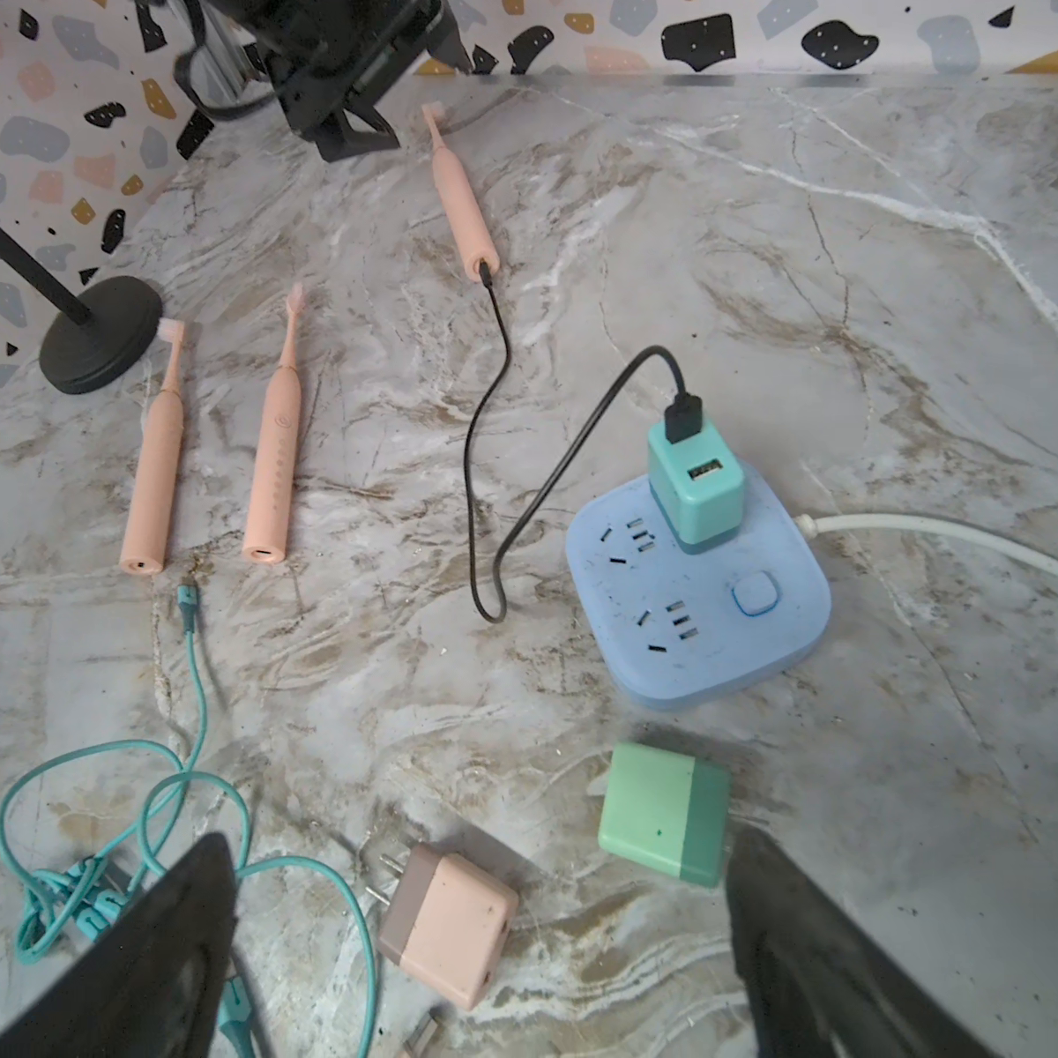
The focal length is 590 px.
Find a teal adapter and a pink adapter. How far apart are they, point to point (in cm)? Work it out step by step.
Teal adapter: pixel (694, 488), depth ~ 22.7 cm
Pink adapter: pixel (446, 926), depth ~ 23.3 cm
Gap across the image ~ 18.6 cm
Depth gap = 23.3 - 22.7 = 0.6 cm
Straight-line distance = sqrt(gap across the image**2 + depth gap**2) = sqrt(18.6**2 + 0.6**2) = 18.6 cm
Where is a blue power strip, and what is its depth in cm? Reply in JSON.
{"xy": [777, 643], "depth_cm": 23.9}
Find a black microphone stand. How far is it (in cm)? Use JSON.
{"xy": [100, 335], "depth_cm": 50.1}
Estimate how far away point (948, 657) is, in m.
0.246
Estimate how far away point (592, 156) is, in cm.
44.5
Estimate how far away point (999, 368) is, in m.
0.291
